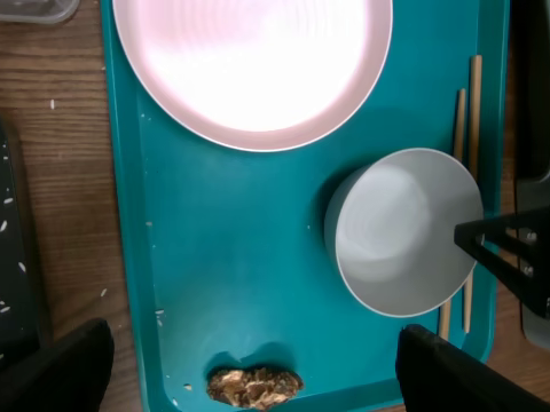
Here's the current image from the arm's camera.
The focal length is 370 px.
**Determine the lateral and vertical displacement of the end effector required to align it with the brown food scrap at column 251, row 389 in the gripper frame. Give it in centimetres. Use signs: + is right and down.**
[-0.3, 17.0]

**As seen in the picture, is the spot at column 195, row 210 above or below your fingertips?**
above

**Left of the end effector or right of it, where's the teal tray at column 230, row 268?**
left

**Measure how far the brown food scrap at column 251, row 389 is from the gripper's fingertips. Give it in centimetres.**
20.6

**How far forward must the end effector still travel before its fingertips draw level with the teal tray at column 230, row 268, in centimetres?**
16.0

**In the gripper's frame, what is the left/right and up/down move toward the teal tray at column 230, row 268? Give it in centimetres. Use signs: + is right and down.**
[-1.9, 9.2]

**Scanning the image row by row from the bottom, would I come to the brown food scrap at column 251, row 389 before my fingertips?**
yes

